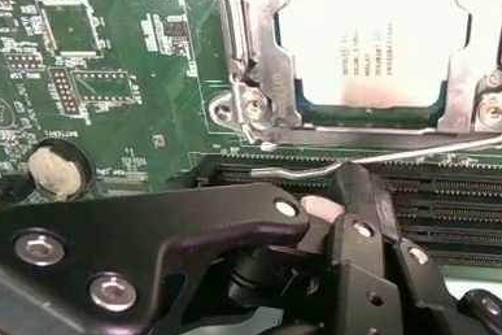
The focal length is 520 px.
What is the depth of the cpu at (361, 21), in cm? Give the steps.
Actual size ≈ 4.6 cm
Endpoints: (279, 21), (454, 21)
Apparent size = 454 - 279 = 175 px
Distance = focal length * actual size / apparent size = 520 * 4.6 / 175 = 13.7 cm
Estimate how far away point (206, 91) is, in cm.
16.3
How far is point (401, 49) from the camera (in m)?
0.14
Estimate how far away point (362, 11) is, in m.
0.13
